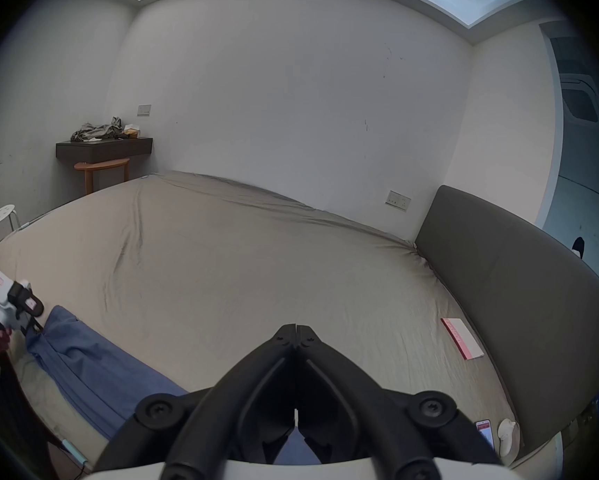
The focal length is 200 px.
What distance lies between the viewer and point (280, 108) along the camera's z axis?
1.112 meters

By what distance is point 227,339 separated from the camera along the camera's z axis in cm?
35.3

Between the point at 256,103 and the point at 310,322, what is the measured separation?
1.323 metres

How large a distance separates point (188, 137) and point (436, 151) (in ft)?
5.945

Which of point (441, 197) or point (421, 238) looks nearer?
point (441, 197)

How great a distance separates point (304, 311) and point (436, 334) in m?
0.481

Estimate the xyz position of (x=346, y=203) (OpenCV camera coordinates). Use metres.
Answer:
(0.327, -0.249, 1.330)

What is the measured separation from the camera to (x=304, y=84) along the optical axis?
1.027m

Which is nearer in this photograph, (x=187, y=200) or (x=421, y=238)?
(x=187, y=200)

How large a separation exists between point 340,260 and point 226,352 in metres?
0.576

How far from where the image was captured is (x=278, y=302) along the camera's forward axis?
49.4cm

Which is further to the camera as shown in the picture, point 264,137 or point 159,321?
point 264,137

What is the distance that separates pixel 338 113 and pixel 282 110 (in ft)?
1.192

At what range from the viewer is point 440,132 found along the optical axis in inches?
40.33

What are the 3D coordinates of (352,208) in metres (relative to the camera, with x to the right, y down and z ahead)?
(0.365, -0.222, 1.337)

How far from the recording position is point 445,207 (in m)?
1.049

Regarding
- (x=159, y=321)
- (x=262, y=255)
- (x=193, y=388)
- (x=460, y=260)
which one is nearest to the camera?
(x=193, y=388)

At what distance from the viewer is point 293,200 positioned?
4.412 feet

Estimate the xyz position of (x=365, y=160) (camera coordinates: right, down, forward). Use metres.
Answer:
(0.435, -0.523, 1.194)

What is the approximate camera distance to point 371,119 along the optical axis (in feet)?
3.541

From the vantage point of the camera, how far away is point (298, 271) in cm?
64.6

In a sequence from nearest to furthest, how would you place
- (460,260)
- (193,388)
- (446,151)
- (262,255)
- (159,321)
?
(193,388) < (159,321) < (262,255) < (460,260) < (446,151)

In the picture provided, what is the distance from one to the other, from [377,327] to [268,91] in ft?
4.636
